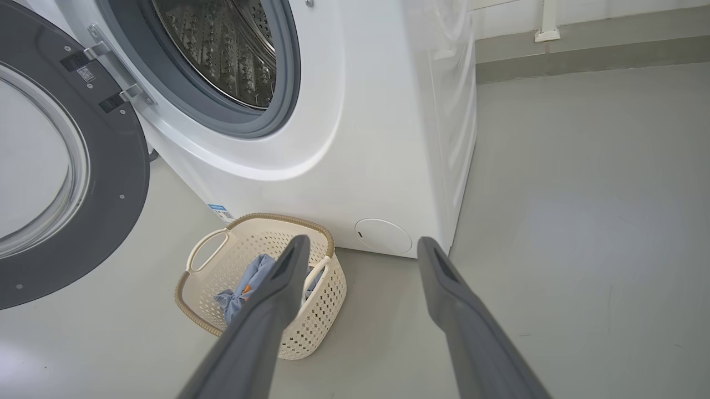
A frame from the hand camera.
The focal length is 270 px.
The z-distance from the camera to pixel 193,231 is 0.850 meters.
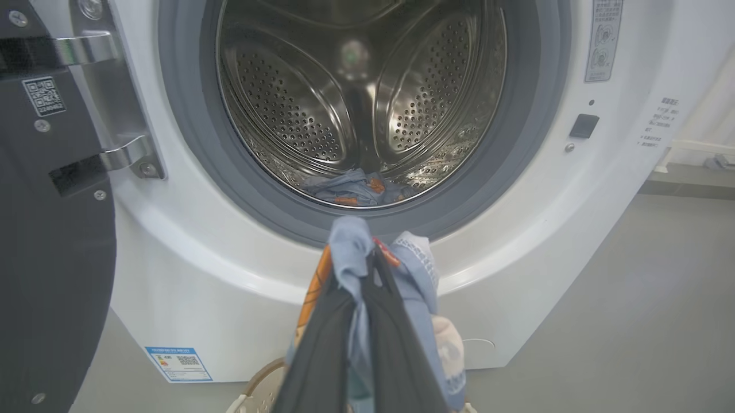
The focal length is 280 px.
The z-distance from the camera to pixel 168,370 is 0.406 meters.
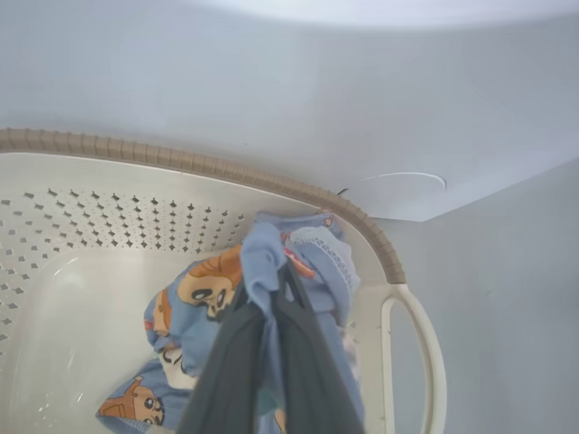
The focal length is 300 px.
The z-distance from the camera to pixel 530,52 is 0.120 meters.
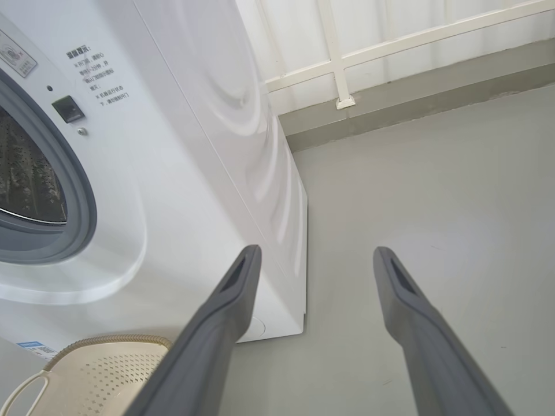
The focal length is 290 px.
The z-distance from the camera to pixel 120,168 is 0.318 meters.
